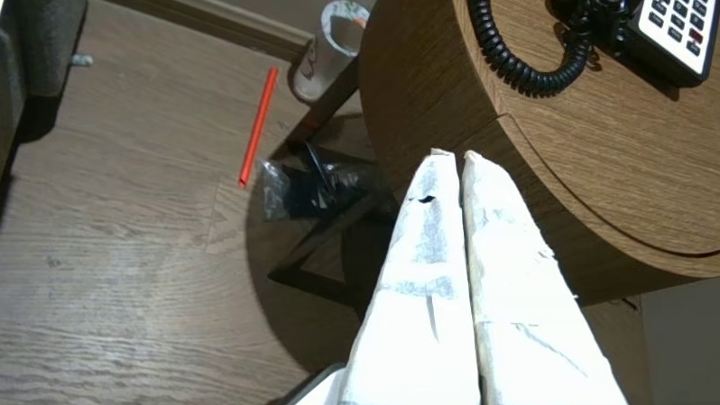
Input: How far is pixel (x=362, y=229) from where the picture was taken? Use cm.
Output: 102.7
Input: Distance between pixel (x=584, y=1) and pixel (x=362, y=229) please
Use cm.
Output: 65.3
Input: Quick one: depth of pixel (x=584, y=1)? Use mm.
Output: 426
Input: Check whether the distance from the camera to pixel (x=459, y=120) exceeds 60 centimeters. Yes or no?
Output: no
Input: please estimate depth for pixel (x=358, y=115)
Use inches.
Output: 43.2
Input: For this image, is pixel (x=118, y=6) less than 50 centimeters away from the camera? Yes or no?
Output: no
